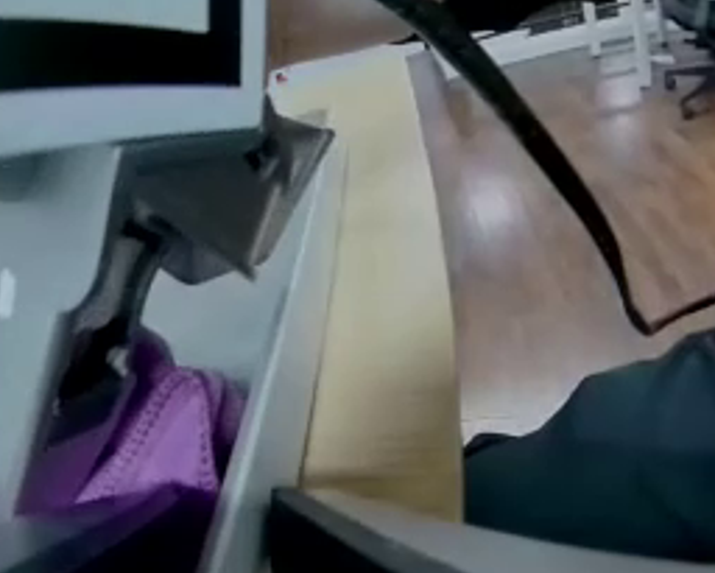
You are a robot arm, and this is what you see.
From the lens, the cloth at column 143, row 437 is about 10.7 centimeters away.
The distance between the lens and point column 280, row 510 is 8.7 centimeters.
Point column 534, row 102 has a depth from the camera of 253.0 centimeters.
From the lens, point column 367, row 482 is about 12.0 centimeters away.
The camera is separated from point column 213, row 350 by 17.3 centimeters.
